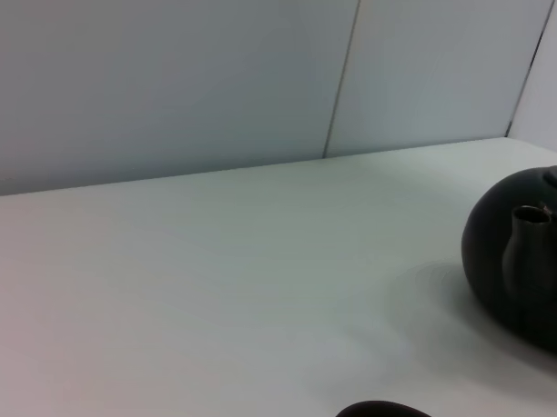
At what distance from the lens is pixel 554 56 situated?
79.8 cm

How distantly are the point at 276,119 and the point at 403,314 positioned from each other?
25.8 centimetres

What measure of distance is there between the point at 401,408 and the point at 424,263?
0.573 feet

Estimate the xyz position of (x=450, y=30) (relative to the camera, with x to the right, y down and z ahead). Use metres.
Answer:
(0.196, -0.205, 0.646)

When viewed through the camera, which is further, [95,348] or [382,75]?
[382,75]

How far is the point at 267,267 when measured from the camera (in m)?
0.345

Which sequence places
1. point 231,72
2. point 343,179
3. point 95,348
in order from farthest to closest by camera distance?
1. point 343,179
2. point 231,72
3. point 95,348

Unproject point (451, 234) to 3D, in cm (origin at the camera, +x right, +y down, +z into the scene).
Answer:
(13.9, 2.1, 45.0)

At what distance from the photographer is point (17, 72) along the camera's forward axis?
14.09 inches

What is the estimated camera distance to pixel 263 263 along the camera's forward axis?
34.9 centimetres

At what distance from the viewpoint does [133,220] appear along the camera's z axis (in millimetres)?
374

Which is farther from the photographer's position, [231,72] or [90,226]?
[231,72]

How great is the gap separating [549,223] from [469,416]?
0.093m

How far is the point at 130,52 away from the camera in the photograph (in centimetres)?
40.0

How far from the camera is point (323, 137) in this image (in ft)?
1.891

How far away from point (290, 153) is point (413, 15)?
199 mm

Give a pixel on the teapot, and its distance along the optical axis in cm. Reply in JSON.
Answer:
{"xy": [525, 257], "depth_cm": 25.8}

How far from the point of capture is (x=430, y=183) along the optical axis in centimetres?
57.0
